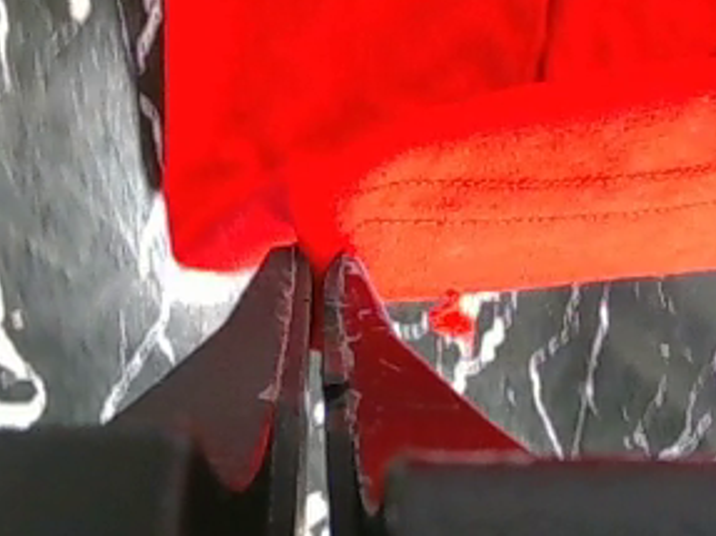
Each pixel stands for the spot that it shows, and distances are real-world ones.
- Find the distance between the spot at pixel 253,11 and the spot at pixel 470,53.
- 64 mm.
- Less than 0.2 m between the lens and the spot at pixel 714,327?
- No.
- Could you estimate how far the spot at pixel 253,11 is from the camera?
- 260 mm.
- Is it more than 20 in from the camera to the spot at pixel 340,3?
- No.
